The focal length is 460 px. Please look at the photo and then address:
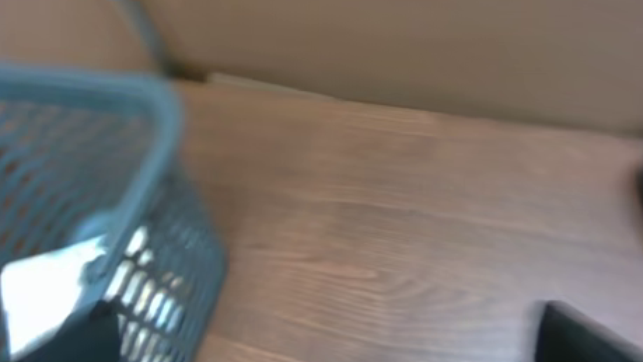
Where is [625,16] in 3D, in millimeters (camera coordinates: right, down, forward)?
(318, -172, 466)

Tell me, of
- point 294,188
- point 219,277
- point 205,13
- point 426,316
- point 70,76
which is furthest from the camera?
point 205,13

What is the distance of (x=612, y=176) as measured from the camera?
571mm

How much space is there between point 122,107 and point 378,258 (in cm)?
33.9

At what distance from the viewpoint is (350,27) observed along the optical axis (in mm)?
619

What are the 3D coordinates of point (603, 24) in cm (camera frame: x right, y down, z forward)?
(30.5, -16.9, 48.3)

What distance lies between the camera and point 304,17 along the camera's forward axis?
2.088 feet

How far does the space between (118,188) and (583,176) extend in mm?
598

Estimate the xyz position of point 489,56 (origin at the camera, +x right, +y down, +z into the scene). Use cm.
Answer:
(21.5, -15.9, 57.5)

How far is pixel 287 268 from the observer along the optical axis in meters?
0.582

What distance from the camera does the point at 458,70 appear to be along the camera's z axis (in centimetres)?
61.5

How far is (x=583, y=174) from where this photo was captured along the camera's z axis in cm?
57.9

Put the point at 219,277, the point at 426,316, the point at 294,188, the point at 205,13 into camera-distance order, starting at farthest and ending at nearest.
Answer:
the point at 205,13, the point at 294,188, the point at 219,277, the point at 426,316

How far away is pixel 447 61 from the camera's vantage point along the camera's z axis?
1.993 feet

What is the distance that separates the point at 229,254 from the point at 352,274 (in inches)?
6.56

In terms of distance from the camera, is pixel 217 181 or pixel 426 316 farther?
pixel 217 181

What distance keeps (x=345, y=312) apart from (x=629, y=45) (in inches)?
17.29

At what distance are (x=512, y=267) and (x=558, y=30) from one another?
0.909 feet

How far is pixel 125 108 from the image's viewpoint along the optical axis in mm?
408

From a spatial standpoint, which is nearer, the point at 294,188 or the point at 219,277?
the point at 219,277

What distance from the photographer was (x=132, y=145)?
479 mm

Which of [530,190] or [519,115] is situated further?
[519,115]

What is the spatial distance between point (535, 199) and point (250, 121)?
1.401 feet
